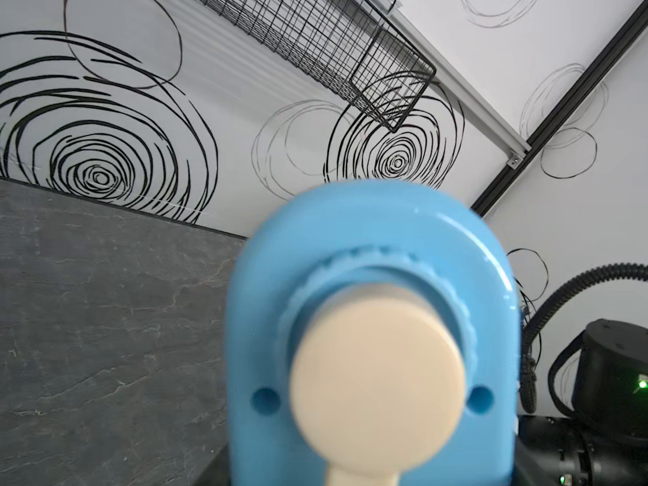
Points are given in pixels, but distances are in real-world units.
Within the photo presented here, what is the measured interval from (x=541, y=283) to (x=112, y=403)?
791mm

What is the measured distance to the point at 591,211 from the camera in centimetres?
70.2

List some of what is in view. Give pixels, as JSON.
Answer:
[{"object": "light blue pencil sharpener", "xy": [370, 267]}]

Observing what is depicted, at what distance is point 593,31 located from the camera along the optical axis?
685mm

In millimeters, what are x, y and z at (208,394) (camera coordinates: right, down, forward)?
(-122, 155, 416)

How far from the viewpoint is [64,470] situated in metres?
0.309

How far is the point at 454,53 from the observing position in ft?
2.004

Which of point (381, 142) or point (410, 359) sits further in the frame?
point (381, 142)

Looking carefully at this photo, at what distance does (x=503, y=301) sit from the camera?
6.8 centimetres

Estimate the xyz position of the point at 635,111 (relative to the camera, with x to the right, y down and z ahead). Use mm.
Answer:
(653, -258, 671)

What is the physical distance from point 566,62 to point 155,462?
0.939m

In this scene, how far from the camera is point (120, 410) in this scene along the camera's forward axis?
36.0 centimetres

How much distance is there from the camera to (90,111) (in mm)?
501

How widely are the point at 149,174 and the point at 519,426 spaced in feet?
1.855

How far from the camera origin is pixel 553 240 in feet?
2.472

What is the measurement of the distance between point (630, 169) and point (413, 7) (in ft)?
1.772

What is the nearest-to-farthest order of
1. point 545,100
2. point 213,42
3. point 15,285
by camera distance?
point 15,285 → point 213,42 → point 545,100

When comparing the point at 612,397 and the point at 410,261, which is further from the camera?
the point at 612,397
